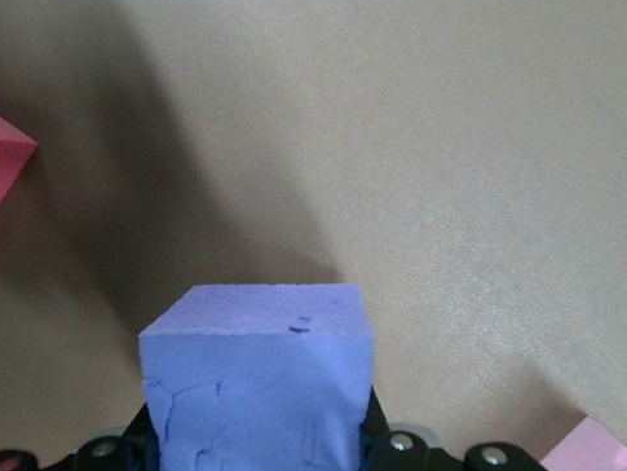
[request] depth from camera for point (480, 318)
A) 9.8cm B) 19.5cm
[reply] B
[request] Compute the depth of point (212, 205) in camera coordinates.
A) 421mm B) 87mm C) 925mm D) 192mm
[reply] D
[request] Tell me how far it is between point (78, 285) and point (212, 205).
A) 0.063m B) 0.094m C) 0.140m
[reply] A
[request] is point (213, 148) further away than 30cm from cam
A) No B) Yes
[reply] A
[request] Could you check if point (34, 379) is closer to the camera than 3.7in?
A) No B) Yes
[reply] A
